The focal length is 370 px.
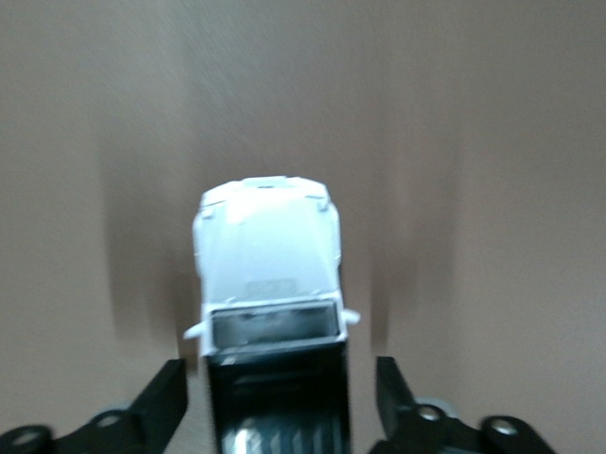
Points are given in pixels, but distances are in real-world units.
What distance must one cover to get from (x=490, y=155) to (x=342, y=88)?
0.232 ft

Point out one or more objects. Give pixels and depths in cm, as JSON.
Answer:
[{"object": "white jeep toy", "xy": [270, 284], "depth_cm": 12.1}]

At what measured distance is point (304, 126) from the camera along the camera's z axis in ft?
0.483

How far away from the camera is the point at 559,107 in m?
0.160

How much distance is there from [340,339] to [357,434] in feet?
0.251

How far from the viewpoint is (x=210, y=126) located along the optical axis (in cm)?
14.3

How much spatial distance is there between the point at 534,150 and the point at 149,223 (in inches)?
6.57

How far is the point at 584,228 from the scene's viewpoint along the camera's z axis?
168mm

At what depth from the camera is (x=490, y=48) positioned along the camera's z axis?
15.3cm

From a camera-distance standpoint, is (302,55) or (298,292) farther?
(302,55)

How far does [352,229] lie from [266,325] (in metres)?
0.058

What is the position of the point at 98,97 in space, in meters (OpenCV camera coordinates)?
(-0.078, -0.050, 0.137)

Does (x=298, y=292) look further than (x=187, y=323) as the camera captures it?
No

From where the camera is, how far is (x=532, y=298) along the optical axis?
0.169 metres

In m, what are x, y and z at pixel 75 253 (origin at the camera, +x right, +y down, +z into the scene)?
(-0.090, 0.009, 0.142)

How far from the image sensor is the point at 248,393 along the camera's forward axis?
0.374ft

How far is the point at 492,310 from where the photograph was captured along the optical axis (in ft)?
0.549

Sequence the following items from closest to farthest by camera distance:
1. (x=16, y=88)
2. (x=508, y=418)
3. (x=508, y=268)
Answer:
(x=508, y=418) → (x=16, y=88) → (x=508, y=268)
